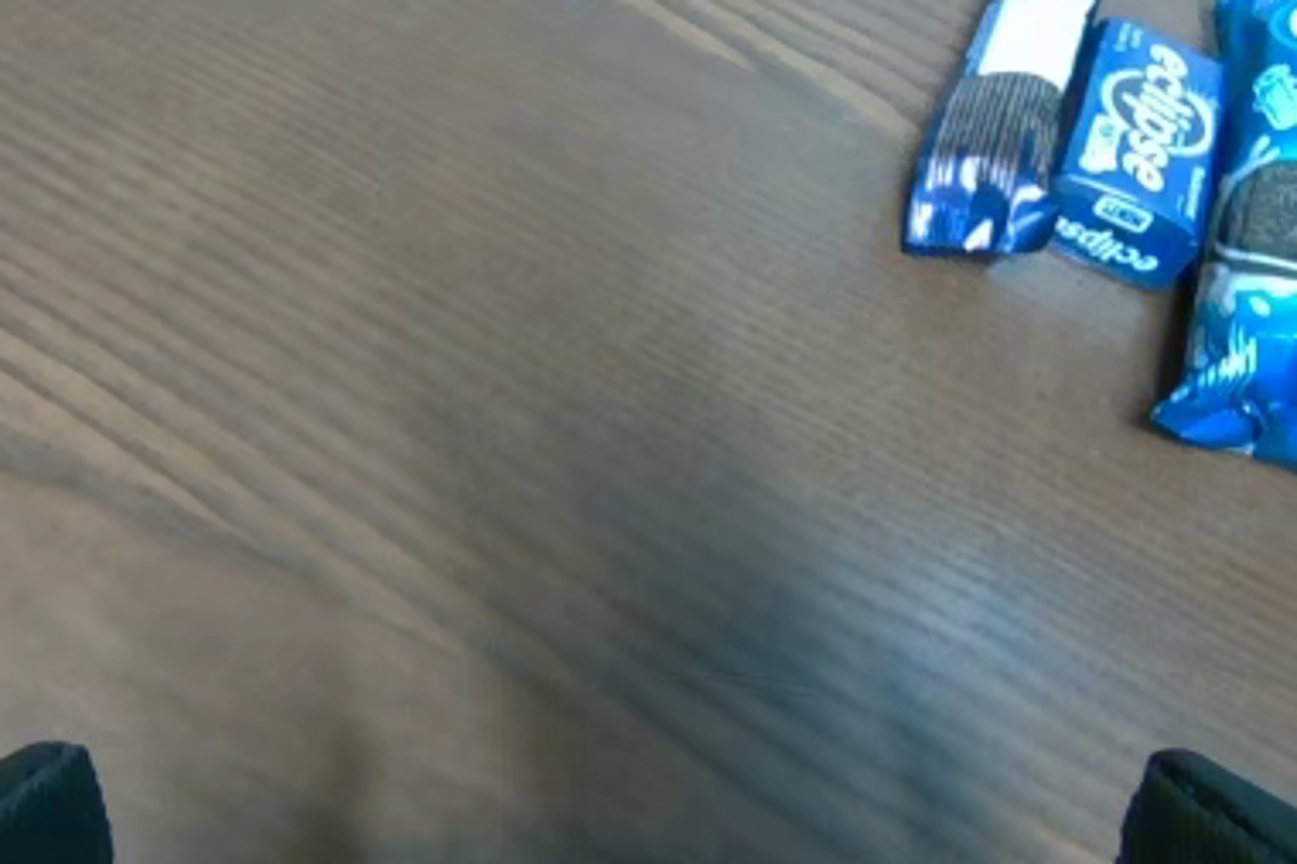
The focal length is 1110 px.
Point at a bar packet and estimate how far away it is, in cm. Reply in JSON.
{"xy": [981, 203], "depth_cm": 25.8}
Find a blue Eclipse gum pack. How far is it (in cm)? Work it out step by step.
Location: (1131, 189)
Edge pixels: (1072, 134), (1210, 174)
Size in pixels = √((1210 − 1072)² + (174 − 134)²) = 144 px
Real size ≈ 3.6 cm
Depth = focal length × real size ÷ size in pixels = 1110 × 3.6 ÷ 144 = 27.8 cm
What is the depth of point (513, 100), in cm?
27.6
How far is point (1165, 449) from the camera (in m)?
0.255
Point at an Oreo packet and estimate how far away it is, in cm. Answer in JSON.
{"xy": [1291, 394], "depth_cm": 23.0}
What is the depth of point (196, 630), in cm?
19.3
